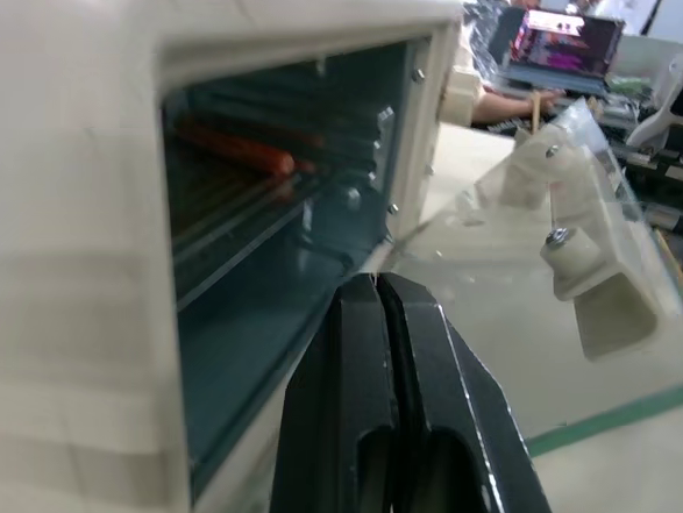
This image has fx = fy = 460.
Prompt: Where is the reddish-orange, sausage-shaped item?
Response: It is on the rack inside the open oven.

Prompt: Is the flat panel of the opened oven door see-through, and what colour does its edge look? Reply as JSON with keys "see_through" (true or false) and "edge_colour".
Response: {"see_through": true, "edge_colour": "green"}

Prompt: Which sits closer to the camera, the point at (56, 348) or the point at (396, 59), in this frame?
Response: The point at (56, 348).

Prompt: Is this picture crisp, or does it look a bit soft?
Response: A bit soft and blurry

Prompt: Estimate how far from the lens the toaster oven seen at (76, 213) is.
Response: 0.079 meters.

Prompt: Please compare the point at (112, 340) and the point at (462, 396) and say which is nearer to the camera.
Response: The point at (462, 396).

